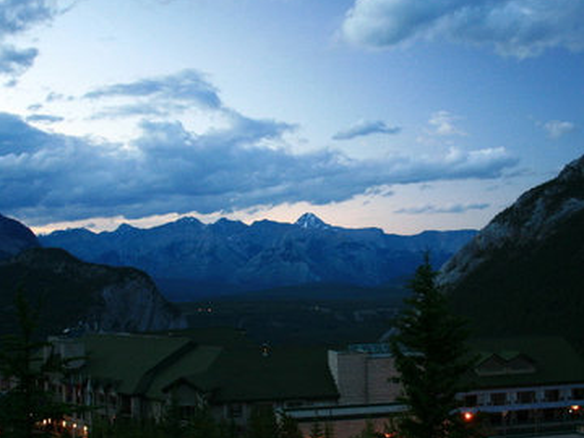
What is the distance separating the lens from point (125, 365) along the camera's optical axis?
231ft

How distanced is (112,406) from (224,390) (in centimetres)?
1421

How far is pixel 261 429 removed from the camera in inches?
1868

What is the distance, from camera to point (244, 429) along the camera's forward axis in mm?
56759

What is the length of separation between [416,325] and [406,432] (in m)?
2.86

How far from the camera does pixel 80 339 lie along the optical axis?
262 feet

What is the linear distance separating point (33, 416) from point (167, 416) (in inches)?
1350

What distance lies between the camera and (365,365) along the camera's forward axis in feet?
201

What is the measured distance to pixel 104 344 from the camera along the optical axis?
265 ft

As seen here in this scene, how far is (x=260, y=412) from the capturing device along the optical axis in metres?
50.7

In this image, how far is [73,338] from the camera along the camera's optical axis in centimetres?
8063

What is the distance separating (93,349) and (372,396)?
35.5 meters

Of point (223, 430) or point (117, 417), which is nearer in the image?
point (223, 430)

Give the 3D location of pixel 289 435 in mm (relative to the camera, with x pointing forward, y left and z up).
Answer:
(46466, 157, -14797)

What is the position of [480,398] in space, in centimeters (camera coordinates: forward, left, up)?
(6516, -1836, -1741)

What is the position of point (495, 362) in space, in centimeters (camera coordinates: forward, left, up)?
(6713, -2035, -1434)

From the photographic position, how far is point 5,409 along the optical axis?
1343 centimetres

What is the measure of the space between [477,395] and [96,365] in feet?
131

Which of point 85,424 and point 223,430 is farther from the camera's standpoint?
point 85,424

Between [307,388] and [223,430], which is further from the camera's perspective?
[307,388]

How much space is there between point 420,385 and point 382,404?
41122 mm
